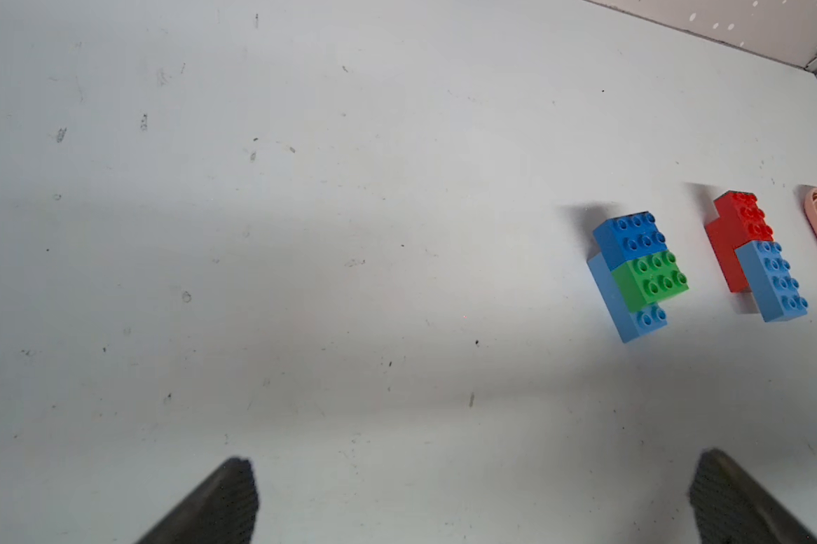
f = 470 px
(1) Please indicate whether the gripper jaws are to the right or left of the blue brick located at [778, 298] in the image.
Solution: Left.
(2) Left or right: which way does the blue brick located at [778, 298] travel to reach the green brick located at [651, 281] in this shot?
Solution: Left.
(3) Does 10 cm of forward motion overshoot the blue brick located at [778, 298], in terms of where the gripper's fingertips end up? Reply YES or NO.
Solution: NO.
